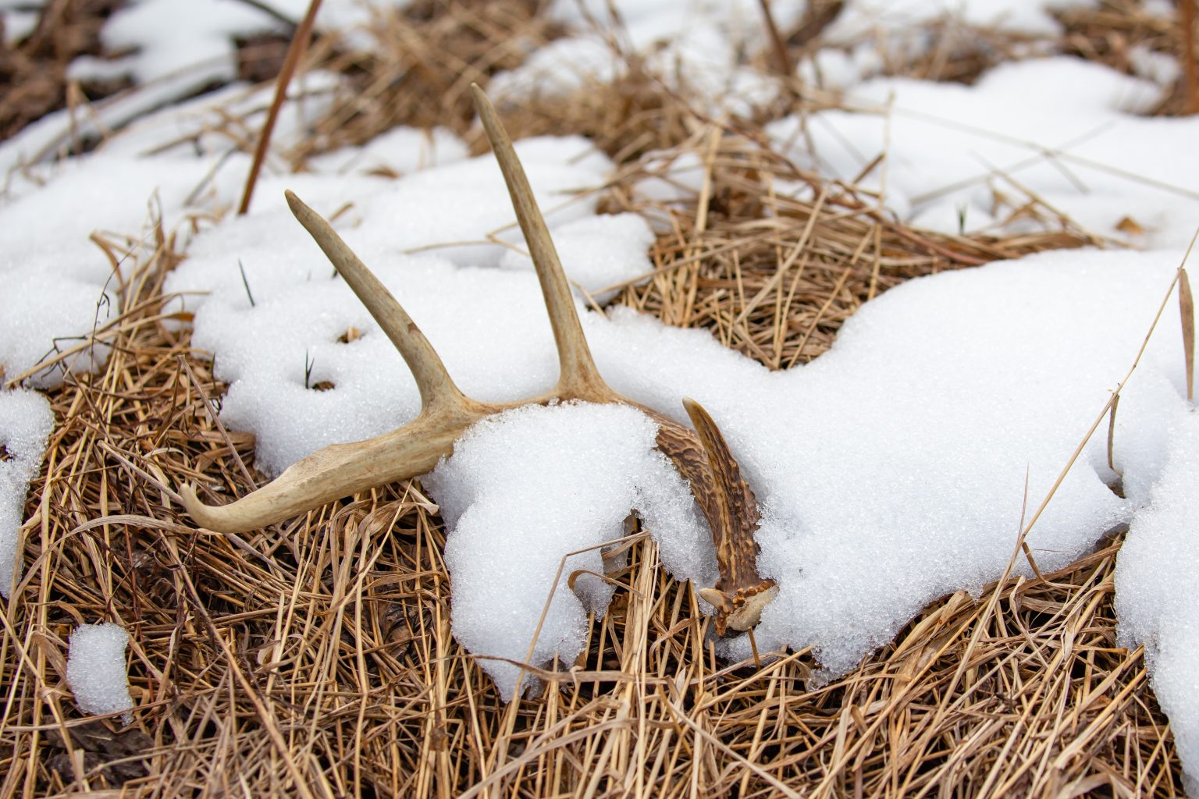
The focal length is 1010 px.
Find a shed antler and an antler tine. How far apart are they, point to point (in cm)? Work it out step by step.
Shed antler: pixel (463, 412), depth ≈ 60.2 cm
Antler tine: pixel (545, 264), depth ≈ 60.8 cm
Offset in the image plane ≈ 10.2 cm
Depth offset = 60.8 - 60.2 = 0.6 cm
Distance = sqrt(offset in the image plane^2 + depth offset^2) = sqrt(10.2^2 + 0.6^2) = 10.2 cm
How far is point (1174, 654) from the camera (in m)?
0.540
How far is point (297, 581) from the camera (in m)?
0.590
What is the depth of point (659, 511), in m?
0.600
